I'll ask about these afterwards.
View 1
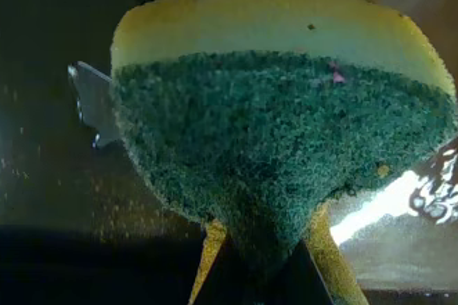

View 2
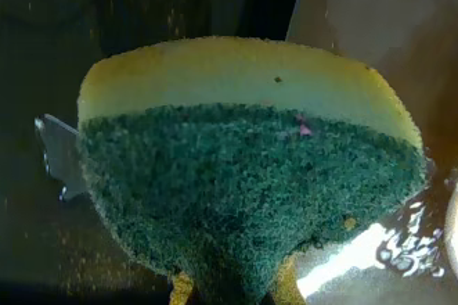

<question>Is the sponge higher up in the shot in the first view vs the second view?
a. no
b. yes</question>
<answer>b</answer>
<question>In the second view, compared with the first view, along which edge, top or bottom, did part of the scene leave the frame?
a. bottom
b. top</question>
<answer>a</answer>
